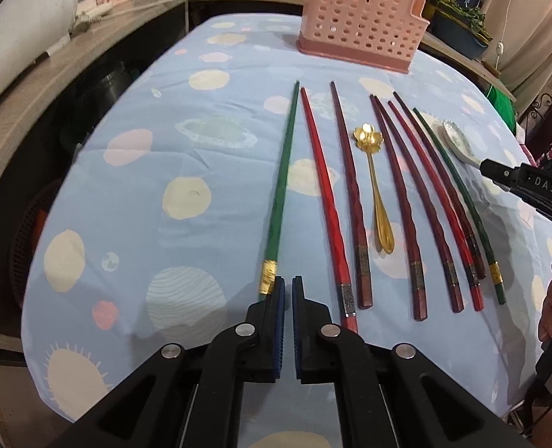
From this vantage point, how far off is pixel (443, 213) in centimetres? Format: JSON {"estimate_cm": 17.0}
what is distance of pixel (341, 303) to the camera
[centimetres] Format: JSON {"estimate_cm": 13.2}
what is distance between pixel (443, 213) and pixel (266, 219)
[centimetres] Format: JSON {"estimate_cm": 15.0}
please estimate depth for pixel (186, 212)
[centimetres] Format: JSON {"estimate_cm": 15.0}
